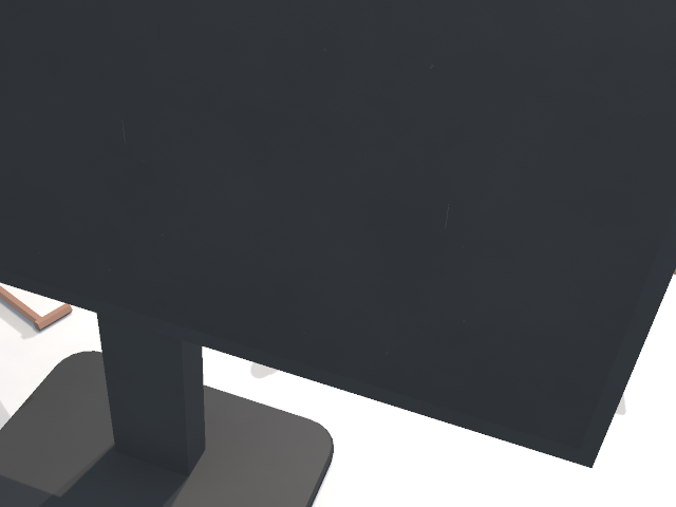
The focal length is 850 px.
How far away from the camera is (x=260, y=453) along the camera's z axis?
0.587m

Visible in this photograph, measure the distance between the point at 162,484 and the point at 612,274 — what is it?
0.342 m

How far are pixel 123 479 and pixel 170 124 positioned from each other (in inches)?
11.01

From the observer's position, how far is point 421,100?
338 millimetres

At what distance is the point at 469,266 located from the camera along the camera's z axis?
1.237ft

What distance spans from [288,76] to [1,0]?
13.8 centimetres

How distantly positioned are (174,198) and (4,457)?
0.267m

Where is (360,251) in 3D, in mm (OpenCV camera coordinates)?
(11, -1, 393)

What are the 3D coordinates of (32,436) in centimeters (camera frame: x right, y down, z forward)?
(-20.9, 12.5, 58.4)

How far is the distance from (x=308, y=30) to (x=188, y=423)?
29.3 cm

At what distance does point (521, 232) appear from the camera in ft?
1.174

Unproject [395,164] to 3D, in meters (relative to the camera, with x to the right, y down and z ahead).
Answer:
(0.024, -0.038, 0.359)

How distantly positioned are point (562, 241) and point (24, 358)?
0.456 metres

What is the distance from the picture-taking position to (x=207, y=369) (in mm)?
658

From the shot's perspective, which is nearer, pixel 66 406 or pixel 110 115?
pixel 110 115

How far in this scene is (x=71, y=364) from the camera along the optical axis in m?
0.638

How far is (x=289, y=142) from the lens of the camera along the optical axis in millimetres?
371

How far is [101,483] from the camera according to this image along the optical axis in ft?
1.834

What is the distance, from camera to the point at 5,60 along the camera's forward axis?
0.398 m
